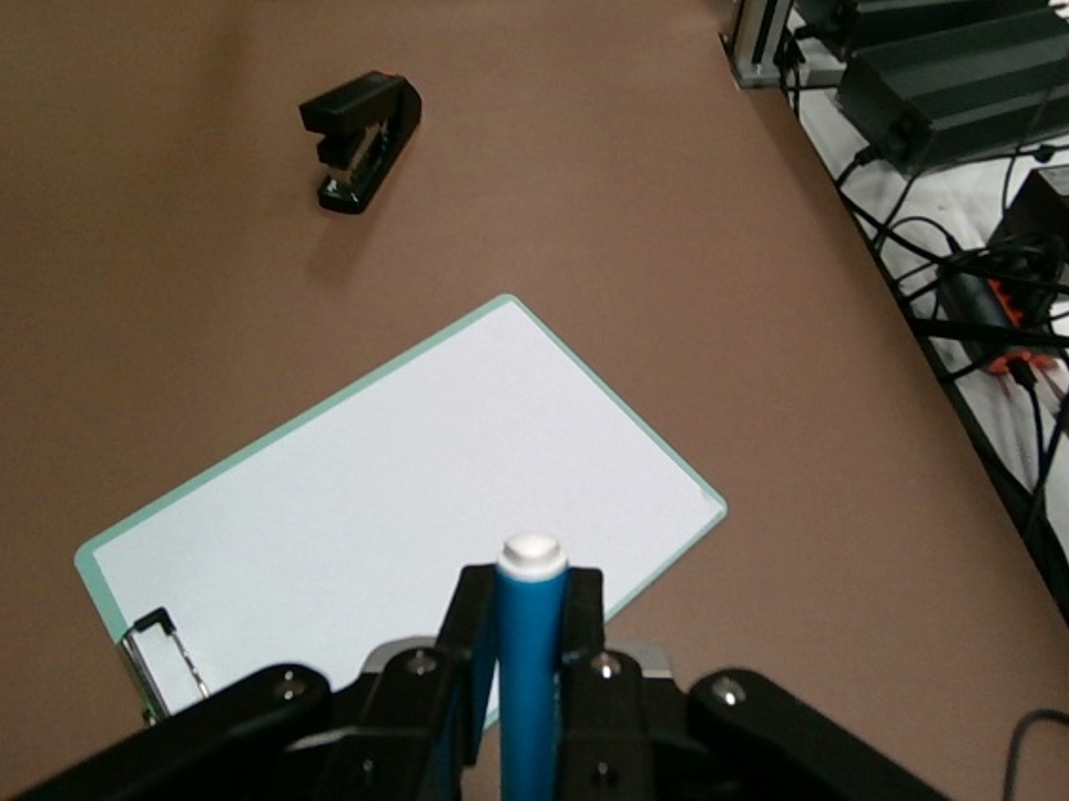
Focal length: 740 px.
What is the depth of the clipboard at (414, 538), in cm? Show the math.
Physical size ≈ 30.7 cm
Edge pixels: (146, 699), (630, 410)
Apparent size = sqrt((630 - 146)^2 + (699 - 410)^2) = 564 px
Distance = focal length * physical size / apparent size = 740 * 30.7 / 564 = 40.3 cm
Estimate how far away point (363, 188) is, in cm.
58.0
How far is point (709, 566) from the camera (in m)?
0.42
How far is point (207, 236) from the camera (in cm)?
55.6
